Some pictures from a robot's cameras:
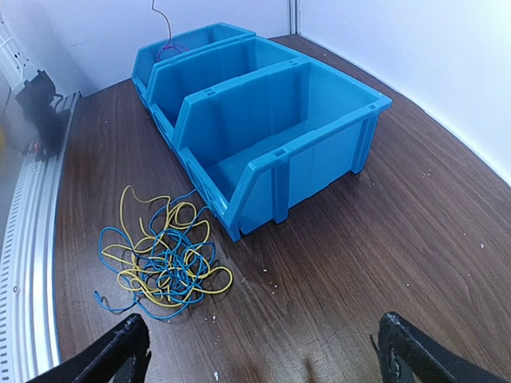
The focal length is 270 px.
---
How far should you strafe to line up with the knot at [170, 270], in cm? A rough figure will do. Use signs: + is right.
-10
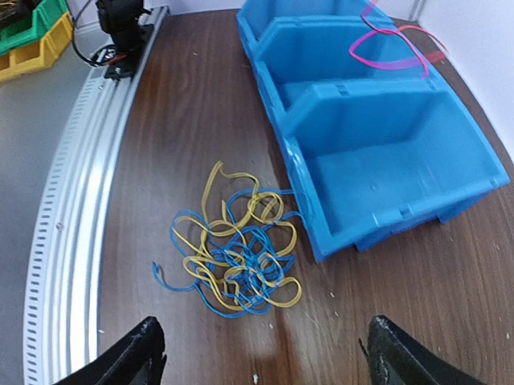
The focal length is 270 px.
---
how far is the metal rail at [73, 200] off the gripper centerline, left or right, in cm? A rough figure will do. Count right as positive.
-27
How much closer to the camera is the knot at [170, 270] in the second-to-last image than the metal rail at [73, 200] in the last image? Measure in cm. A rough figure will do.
4
